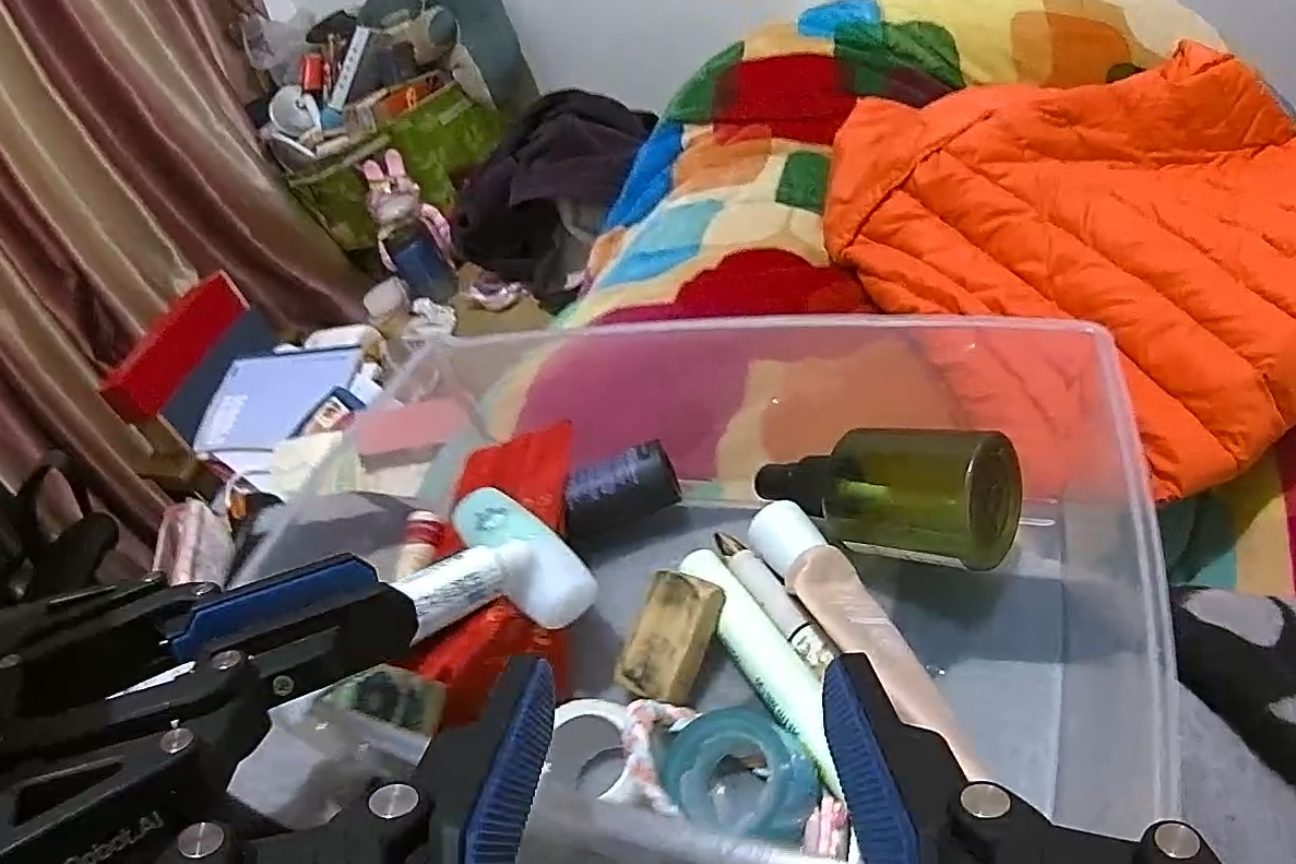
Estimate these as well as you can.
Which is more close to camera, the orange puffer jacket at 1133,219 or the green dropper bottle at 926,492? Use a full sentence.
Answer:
Comparing the orange puffer jacket at 1133,219 with the green dropper bottle at 926,492, the nearer to the camera is the green dropper bottle.
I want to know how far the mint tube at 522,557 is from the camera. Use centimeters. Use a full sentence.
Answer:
From the lens, the mint tube at 522,557 is about 20.3cm away.
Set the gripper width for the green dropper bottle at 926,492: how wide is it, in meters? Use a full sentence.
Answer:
The physical width of the green dropper bottle at 926,492 comes out to 0.037m.
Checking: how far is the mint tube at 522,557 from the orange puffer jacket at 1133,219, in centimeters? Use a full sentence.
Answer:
The direct distance between the mint tube at 522,557 and the orange puffer jacket at 1133,219 works out to 39.3cm.
